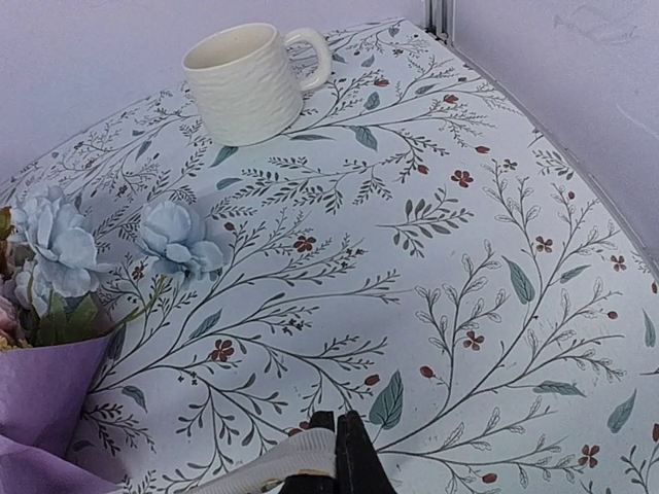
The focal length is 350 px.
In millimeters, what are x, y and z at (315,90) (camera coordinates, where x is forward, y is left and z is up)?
(341, 17, 161)

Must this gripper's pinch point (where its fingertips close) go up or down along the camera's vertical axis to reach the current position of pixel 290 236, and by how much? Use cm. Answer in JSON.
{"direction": "up", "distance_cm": 5.8}

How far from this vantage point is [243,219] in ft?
0.858

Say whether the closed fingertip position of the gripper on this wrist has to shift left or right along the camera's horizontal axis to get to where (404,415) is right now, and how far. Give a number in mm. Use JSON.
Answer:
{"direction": "right", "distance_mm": 38}

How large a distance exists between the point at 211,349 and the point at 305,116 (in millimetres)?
224

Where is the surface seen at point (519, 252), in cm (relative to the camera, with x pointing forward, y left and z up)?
(21.0, -12.5, -0.5)

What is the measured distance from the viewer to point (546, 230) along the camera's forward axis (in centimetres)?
21.5

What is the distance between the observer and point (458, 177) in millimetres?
251

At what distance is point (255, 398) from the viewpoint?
188 mm

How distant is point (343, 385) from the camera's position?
0.185 meters

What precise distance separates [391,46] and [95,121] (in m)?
0.424

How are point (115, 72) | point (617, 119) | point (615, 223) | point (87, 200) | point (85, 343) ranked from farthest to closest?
point (115, 72) → point (87, 200) → point (617, 119) → point (615, 223) → point (85, 343)

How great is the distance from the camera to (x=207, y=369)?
0.660 ft

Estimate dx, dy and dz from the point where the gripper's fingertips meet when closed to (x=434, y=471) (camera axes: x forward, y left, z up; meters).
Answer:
(0.058, -0.052, -0.066)

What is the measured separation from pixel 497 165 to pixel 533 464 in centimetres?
21.4

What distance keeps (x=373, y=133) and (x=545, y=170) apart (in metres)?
0.149

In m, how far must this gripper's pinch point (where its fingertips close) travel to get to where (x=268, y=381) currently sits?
0.110

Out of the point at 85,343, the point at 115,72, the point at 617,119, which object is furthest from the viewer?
the point at 115,72

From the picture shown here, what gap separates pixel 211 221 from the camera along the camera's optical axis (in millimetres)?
265

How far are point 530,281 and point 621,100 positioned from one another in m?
0.197

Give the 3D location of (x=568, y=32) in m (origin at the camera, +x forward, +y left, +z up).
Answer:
(0.238, -0.226, 0.202)

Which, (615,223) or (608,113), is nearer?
(615,223)

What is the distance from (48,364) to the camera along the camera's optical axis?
0.476ft

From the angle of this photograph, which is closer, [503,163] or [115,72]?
[503,163]

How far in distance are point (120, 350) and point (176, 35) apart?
1.236 ft

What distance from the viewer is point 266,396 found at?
0.187m
